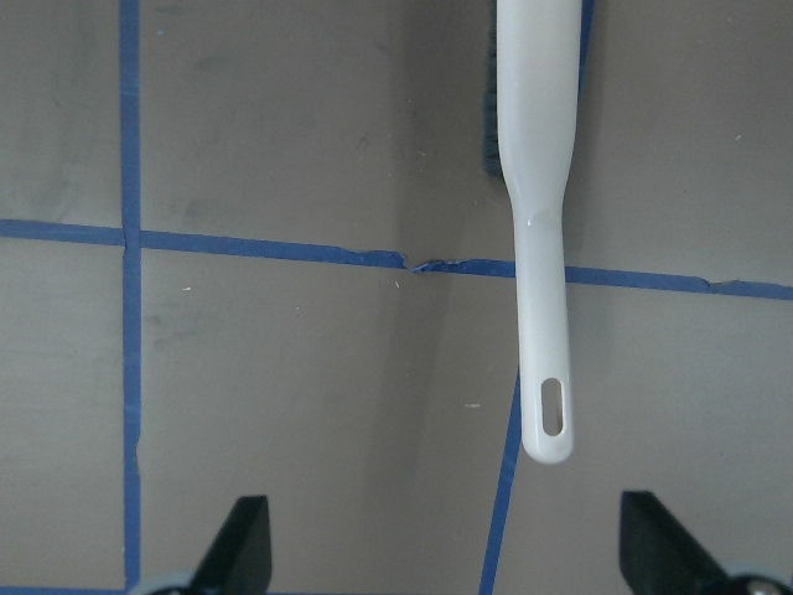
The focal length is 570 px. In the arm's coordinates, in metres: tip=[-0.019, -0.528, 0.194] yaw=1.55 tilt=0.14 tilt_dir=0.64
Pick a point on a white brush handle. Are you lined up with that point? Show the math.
White brush handle: pixel (538, 31)
Where the gripper would land: (391, 329)
Gap right in the picture: about 0.065 m
Gap up in the picture: about 0.155 m
Picture right, in the arm's axes = (cos(yaw), sin(yaw)) = (cos(1.55), sin(1.55)) = (0.021, 1.000)
Picture up, in the arm's axes = (-sin(yaw), cos(yaw)) = (-1.000, 0.021)
Move = gap right * picture right + gap up * picture up = 0.065 * (0.021, 1.000) + 0.155 * (-1.000, 0.021) = (-0.154, 0.068) m
New position = tip + move = (-0.019, -0.528) + (-0.154, 0.068) = (-0.173, -0.460) m
Distance to move = sqrt((-0.154)^2 + 0.068^2) = 0.168 m
Lined up (within 0.02 m)? 0.168 >= 0.02, so no
